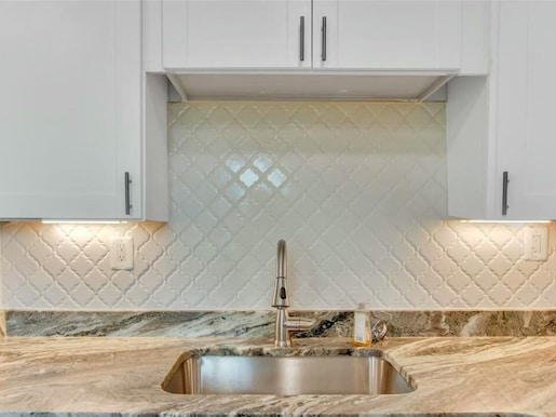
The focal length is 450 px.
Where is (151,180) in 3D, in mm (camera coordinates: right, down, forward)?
(-388, -85, 1391)

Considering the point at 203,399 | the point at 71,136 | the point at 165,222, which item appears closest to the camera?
the point at 203,399

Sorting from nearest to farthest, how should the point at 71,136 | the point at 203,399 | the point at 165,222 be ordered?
the point at 203,399 < the point at 71,136 < the point at 165,222

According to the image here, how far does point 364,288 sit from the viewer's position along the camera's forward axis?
5.29ft

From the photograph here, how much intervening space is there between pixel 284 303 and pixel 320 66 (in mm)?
738

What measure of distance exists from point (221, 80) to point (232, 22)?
18 centimetres

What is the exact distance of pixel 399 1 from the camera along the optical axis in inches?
50.2

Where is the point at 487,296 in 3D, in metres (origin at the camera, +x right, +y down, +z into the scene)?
(0.74, 0.31, 1.61)

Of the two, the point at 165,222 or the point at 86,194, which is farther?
the point at 165,222

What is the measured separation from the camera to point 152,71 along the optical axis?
1.29 metres

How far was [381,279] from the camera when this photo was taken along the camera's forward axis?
5.29ft

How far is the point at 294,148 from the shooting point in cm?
161

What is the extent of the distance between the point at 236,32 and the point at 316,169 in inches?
21.6

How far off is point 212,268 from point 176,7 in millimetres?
849

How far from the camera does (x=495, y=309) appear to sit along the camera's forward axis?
1.60m

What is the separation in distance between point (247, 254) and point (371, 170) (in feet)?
1.75

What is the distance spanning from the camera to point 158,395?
3.54 ft

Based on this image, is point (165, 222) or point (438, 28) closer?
point (438, 28)

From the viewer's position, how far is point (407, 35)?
1.28m

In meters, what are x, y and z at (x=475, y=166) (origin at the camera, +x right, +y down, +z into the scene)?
(0.60, -0.13, 1.38)

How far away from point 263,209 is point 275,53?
553 mm

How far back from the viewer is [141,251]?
1.60 m

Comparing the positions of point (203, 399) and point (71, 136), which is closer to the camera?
point (203, 399)
